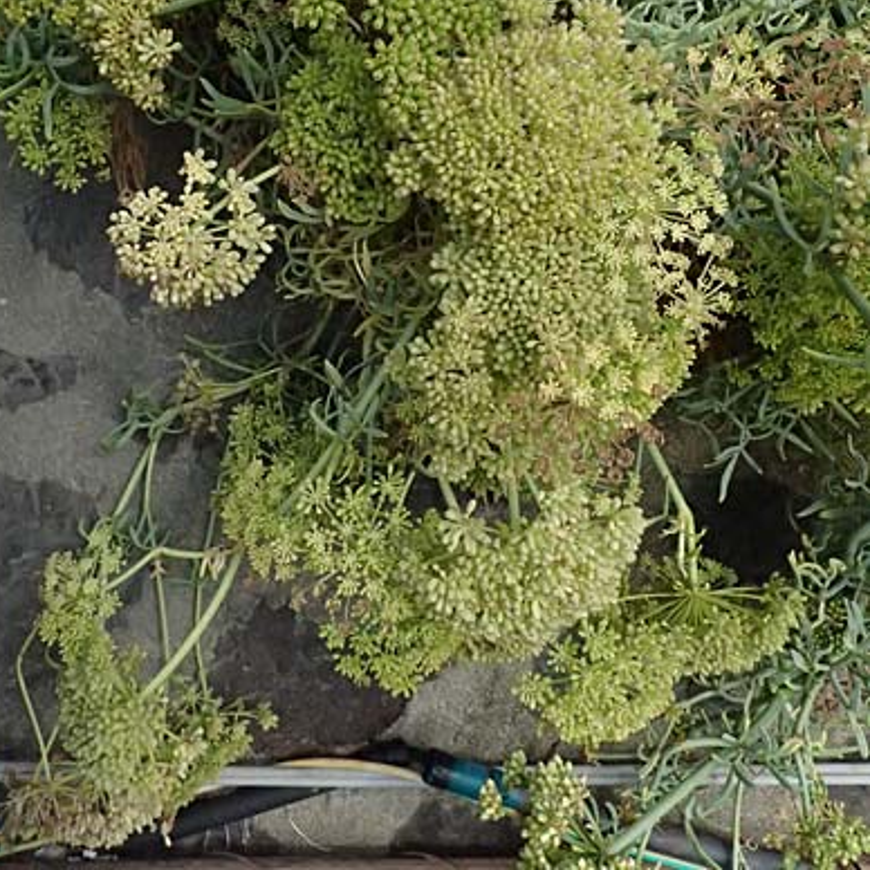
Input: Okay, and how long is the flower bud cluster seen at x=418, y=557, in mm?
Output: 175 mm
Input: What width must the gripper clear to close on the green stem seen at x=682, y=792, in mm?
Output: 7 mm
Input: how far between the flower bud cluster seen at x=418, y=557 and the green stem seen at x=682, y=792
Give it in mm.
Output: 184 mm
